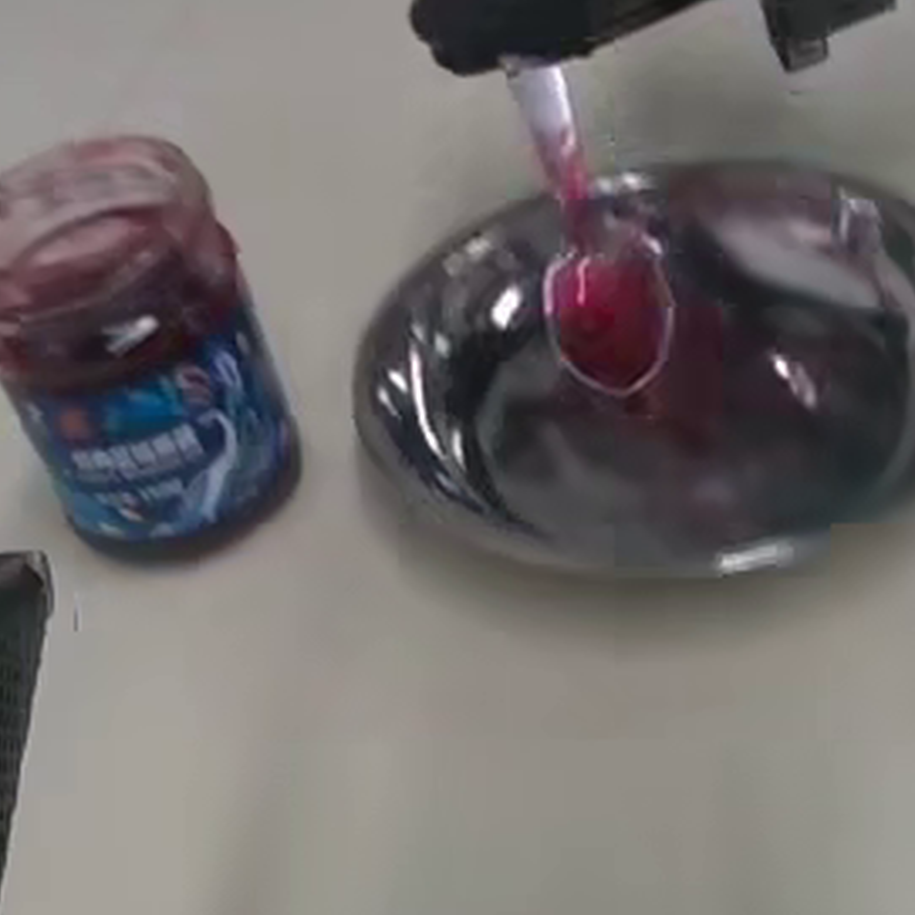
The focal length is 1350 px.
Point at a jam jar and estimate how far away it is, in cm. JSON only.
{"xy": [96, 258], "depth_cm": 25.6}
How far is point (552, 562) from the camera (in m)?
0.25
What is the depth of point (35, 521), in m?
0.32
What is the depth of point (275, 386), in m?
0.30
